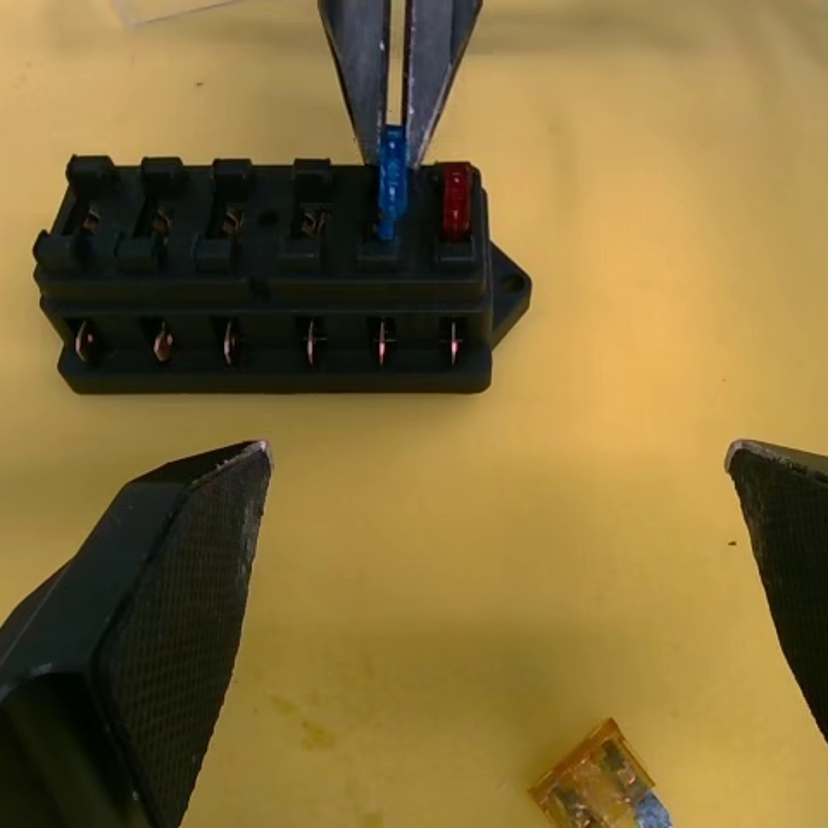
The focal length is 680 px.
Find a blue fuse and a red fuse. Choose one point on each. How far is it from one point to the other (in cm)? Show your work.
Blue fuse: pixel (394, 142), depth ≈ 13.1 cm
Red fuse: pixel (459, 173), depth ≈ 14.4 cm
Offset in the image plane ≈ 1.3 cm
Depth offset = 14.4 − 13.1 = 1.3 cm
Total distance = √(offset in the image plane² + depth offset²) = √(1.3² + 1.3²) = 1.8 cm
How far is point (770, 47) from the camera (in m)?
0.227
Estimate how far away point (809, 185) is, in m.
0.193
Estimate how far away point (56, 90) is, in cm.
21.4
